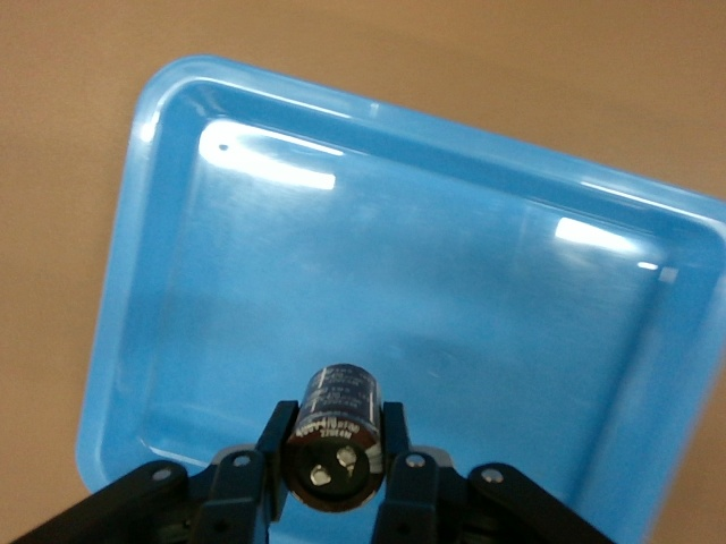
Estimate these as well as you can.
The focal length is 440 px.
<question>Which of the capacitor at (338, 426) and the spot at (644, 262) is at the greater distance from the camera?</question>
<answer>the spot at (644, 262)</answer>
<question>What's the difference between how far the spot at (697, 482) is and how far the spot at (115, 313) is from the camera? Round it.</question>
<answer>2 in</answer>
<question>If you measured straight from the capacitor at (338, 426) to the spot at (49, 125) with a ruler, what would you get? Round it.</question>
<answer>10 in</answer>
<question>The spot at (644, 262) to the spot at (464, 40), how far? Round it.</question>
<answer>7 in</answer>
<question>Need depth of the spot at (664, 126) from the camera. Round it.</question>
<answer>10 in</answer>
